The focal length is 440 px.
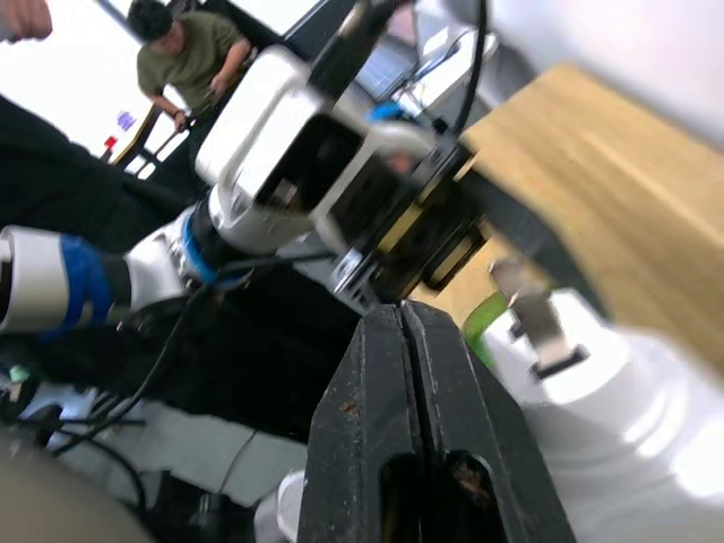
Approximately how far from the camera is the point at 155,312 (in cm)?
31.3

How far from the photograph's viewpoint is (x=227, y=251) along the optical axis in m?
0.290

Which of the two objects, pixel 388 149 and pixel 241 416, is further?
pixel 241 416

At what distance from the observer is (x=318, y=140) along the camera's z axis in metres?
0.139

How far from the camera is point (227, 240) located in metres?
0.280

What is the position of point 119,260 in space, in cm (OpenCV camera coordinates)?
(-17.0, -0.9, 30.7)

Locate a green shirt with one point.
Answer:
(186, 57)

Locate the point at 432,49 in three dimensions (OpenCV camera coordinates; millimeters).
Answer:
(143, -462, 903)

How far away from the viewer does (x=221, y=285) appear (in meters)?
0.314

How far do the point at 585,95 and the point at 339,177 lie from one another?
1.504 ft

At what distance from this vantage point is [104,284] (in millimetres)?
291

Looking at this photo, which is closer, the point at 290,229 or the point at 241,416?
the point at 290,229

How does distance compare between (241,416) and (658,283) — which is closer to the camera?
(658,283)

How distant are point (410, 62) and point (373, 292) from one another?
881mm

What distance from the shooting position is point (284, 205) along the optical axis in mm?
153

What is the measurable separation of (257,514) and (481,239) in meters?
0.366

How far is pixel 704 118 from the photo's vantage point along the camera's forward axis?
1.249 ft

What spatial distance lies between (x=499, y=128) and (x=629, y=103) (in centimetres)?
15.2
